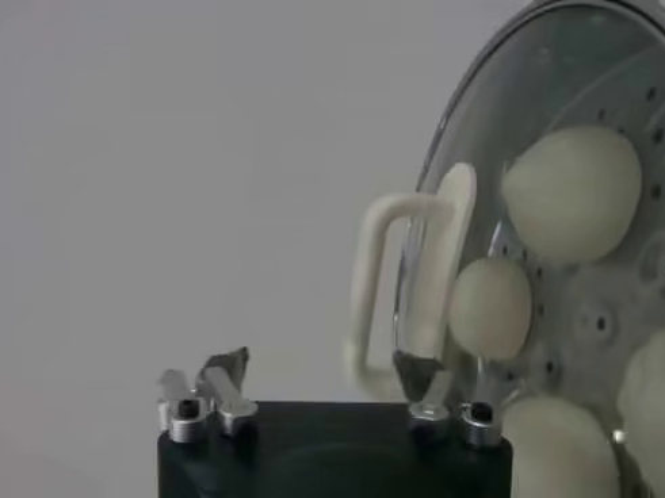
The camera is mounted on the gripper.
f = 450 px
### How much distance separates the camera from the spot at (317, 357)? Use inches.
22.3 inches, roughly.

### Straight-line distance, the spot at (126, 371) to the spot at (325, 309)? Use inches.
They're about 10.3 inches apart.

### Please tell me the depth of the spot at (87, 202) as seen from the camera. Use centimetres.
About 51.7 centimetres.

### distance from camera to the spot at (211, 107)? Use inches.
Estimated at 20.6 inches.

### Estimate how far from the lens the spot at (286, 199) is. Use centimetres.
Depth: 54.5 centimetres.

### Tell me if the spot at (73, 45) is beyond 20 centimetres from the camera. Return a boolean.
true

